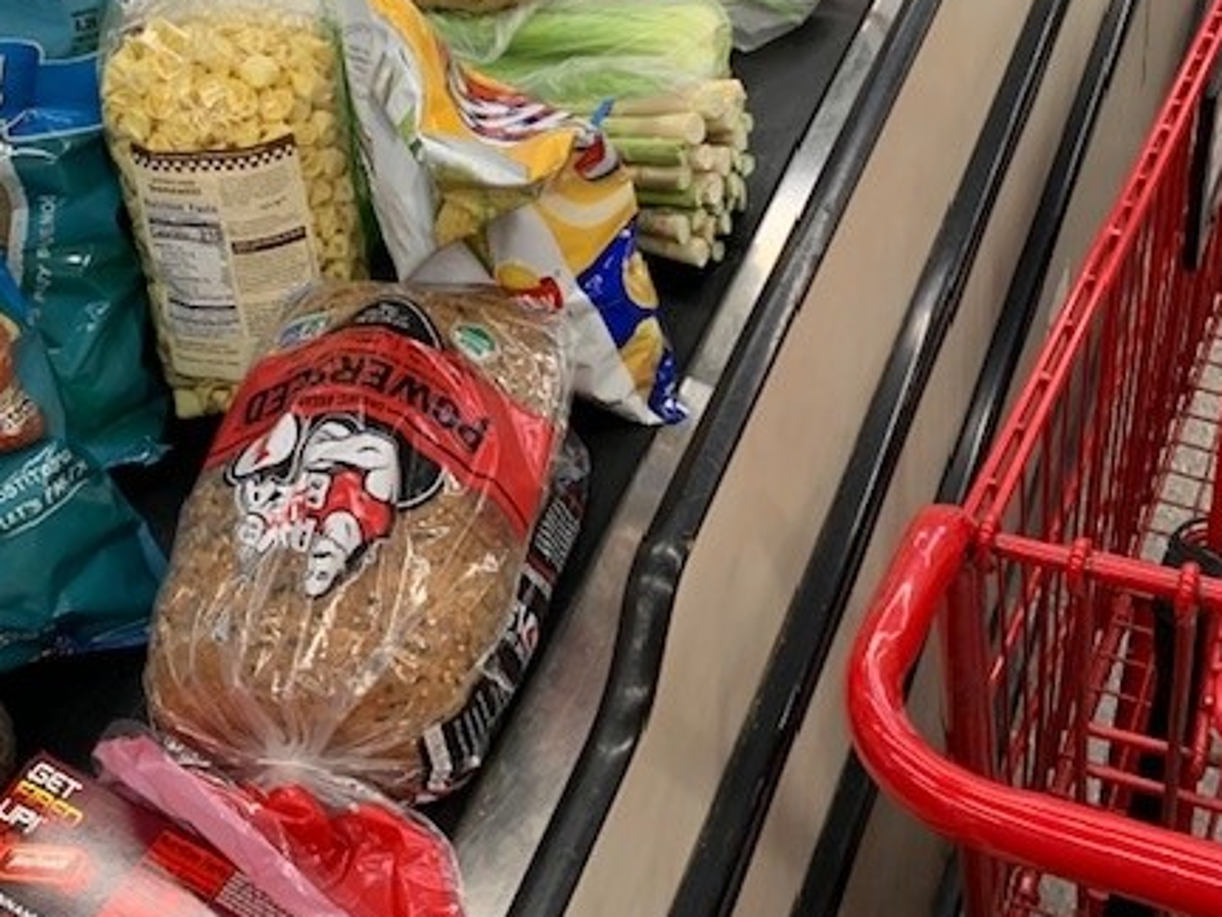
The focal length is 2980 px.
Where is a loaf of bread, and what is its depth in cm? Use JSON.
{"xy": [360, 533], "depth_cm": 118.8}
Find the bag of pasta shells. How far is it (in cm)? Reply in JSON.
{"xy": [224, 120], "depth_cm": 128.2}
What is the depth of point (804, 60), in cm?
161.3
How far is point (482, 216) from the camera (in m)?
1.276
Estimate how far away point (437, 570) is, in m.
1.194
